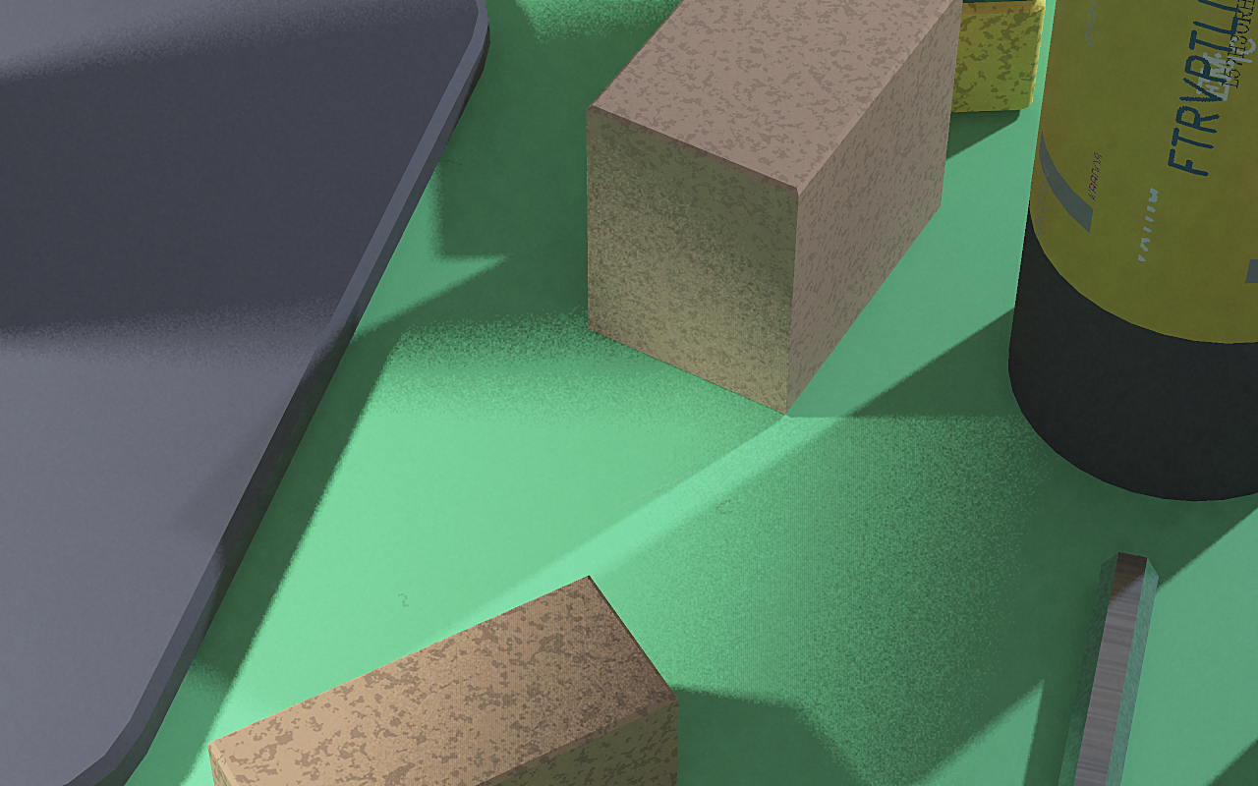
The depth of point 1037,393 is 54.0 centimetres.
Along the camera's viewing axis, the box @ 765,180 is 51.0 centimetres out.
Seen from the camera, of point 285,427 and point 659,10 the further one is point 659,10.
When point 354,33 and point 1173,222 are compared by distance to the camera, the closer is point 1173,222.
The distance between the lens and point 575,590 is 48.8 centimetres.
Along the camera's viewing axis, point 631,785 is 48.5 centimetres out.
